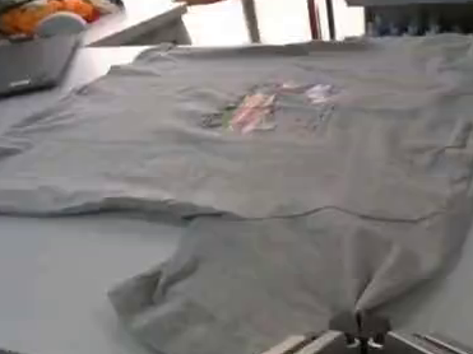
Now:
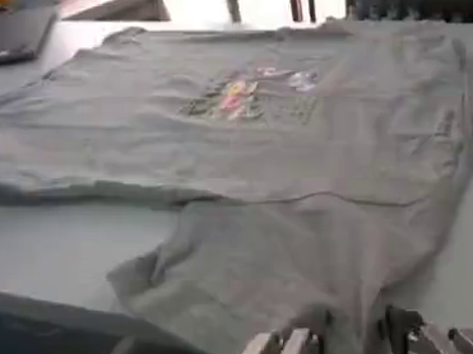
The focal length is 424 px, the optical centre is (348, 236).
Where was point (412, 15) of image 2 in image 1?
[433, 29]
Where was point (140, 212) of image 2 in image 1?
[151, 228]
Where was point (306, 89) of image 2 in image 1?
[323, 101]
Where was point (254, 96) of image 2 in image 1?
[271, 108]
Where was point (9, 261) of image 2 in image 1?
[19, 278]
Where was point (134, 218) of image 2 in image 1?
[144, 234]
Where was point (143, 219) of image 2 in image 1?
[153, 236]
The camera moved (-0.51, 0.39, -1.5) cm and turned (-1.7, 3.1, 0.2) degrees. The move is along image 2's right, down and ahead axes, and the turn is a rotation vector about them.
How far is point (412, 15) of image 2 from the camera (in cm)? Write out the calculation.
Match in image 1: (433, 29)
Lens distortion: small
With the camera's turn undone = (433, 29) rotated by (1.7, -3.1, -0.2) degrees = (410, 15)
Shift in x = 410 - 412 = -2 px, too small to triangulate
Estimated depth ≈ 130.6 cm
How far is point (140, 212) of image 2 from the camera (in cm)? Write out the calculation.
Match in image 1: (151, 228)
Lens distortion: small
With the camera's turn undone = (151, 228) rotated by (1.7, -3.1, -0.2) degrees = (122, 216)
Shift in x = 122 - 140 = -18 px
Pixels from centre = 122 - 348 = -226 px
Depth = (focal length × move right - pixels from centre × move ahead) / shift = (424 × (-0.51) - (-226) × (-1.5)) / (-18) = (-216.24 - 339) / (-18) = -555.24 / (-18) = 30.8 cm
